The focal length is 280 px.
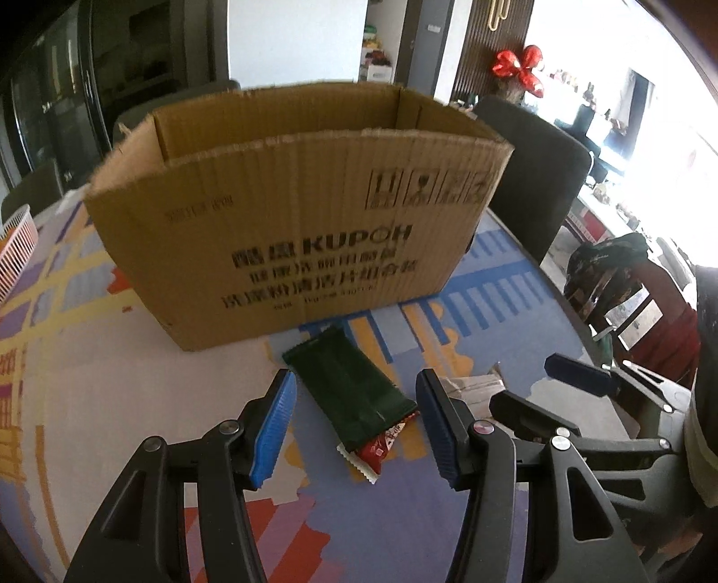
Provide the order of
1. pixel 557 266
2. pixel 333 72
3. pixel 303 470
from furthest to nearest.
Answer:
pixel 557 266, pixel 333 72, pixel 303 470

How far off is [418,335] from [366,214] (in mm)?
121

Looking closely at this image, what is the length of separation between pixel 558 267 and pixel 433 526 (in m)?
1.832

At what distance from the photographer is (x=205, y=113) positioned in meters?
0.161

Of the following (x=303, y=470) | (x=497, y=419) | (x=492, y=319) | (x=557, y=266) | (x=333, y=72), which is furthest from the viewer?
(x=557, y=266)

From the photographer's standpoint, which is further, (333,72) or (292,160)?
(333,72)

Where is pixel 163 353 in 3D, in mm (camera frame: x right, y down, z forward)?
(-160, 40, 188)

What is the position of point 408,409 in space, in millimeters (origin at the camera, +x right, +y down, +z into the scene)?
(33, 65, 162)

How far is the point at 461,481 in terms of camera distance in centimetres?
6.2

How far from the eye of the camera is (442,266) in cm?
20.5

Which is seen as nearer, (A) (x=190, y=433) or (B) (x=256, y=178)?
(B) (x=256, y=178)

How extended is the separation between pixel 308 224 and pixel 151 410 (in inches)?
7.25

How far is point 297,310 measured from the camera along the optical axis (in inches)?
7.53

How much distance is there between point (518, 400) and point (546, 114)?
12.913 feet

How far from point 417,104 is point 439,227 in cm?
13.1

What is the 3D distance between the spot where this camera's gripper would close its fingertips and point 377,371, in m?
0.052

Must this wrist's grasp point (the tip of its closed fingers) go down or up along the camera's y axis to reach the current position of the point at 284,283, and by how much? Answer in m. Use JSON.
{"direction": "up", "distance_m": 0.048}

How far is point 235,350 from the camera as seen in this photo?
0.652 feet

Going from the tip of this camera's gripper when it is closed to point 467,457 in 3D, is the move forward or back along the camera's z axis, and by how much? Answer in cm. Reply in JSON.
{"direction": "back", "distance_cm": 6.5}

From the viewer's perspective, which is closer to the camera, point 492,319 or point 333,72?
point 492,319

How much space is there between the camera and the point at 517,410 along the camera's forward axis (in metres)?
0.113

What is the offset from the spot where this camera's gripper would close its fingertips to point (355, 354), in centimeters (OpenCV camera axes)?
(0.0, 0.0, 5.8)

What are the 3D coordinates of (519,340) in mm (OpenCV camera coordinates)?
(156, 33, 228)

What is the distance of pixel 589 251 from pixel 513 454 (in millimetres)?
581

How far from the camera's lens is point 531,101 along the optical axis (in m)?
2.028

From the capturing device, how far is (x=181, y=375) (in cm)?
18.1

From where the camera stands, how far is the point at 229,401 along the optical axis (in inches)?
6.93
